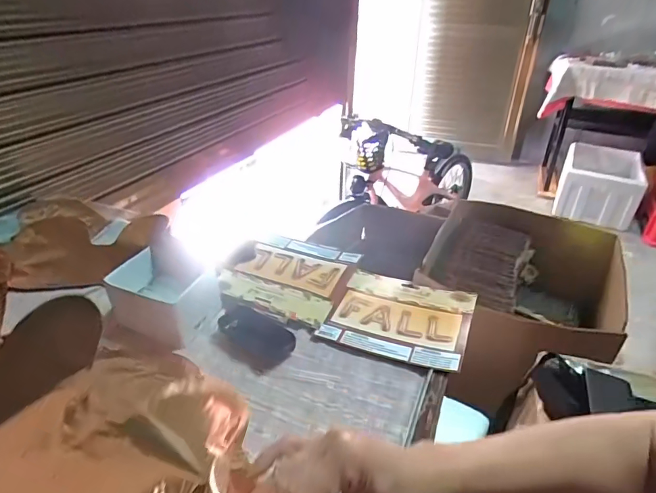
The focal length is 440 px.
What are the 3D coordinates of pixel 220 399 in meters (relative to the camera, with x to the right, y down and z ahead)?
(-0.103, 0.145, 0.415)

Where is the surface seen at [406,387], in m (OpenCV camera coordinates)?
(0.093, 0.166, 0.516)

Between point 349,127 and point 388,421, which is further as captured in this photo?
point 349,127

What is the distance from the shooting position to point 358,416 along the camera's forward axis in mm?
484

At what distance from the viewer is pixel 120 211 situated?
2.810 ft

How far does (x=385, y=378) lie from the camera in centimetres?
52.9

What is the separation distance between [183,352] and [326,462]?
1.034 feet

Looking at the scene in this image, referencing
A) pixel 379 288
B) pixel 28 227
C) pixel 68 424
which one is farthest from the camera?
pixel 28 227

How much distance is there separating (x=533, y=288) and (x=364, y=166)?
672mm

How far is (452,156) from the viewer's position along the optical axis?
2105mm

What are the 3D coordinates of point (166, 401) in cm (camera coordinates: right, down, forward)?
(-15.0, 14.5, 40.6)

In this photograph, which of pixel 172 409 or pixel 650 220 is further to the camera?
pixel 650 220

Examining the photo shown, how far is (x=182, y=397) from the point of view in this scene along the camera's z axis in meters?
0.41

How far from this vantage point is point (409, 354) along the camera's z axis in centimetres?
54.9

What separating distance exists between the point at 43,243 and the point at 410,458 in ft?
2.33

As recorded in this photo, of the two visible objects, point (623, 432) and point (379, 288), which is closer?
point (623, 432)

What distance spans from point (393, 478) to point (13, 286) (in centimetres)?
64.1

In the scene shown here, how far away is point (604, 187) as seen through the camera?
8.213 ft

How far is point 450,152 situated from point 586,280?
3.092ft

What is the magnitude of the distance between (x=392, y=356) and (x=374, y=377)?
0.124 ft

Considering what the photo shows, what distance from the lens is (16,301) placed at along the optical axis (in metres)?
0.64

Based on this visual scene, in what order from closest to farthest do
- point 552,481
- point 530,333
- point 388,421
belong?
point 552,481 < point 388,421 < point 530,333

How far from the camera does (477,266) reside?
1.15 metres
